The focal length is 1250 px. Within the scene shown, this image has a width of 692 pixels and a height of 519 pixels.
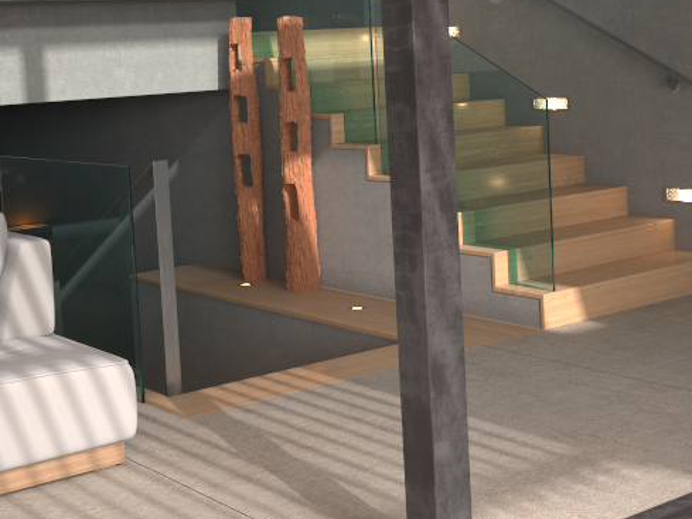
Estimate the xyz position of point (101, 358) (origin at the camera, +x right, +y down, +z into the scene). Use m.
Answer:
(-0.85, 0.34, 4.33)

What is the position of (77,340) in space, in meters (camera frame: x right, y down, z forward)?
(-1.20, 0.36, 5.59)

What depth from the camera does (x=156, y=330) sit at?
26.7ft

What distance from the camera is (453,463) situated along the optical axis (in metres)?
3.31

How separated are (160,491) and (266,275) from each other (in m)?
3.95

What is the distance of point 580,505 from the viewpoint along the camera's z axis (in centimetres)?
384

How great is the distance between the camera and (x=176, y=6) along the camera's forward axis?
760cm

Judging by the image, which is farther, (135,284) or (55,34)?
(55,34)

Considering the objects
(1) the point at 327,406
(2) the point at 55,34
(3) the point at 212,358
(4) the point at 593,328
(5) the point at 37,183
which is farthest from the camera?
(3) the point at 212,358

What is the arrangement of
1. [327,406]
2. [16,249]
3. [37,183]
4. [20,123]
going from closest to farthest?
1. [16,249]
2. [327,406]
3. [37,183]
4. [20,123]

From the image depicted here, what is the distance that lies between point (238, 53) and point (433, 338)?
16.4 feet

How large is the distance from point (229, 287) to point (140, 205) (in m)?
1.86

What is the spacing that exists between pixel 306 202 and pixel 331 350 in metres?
1.09

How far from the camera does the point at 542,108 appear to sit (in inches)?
238

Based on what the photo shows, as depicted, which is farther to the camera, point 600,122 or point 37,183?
point 600,122

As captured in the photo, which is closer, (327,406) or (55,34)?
(327,406)

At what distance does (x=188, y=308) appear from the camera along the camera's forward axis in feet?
25.5

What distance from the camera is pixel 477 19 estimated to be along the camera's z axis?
8.17 m

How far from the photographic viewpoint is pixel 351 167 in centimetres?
716

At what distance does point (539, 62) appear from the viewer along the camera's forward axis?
7.80 metres

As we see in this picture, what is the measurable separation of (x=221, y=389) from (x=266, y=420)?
532 mm

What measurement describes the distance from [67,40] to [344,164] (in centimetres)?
178

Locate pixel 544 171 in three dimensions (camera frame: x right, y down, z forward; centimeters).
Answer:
(96, -43, 611)
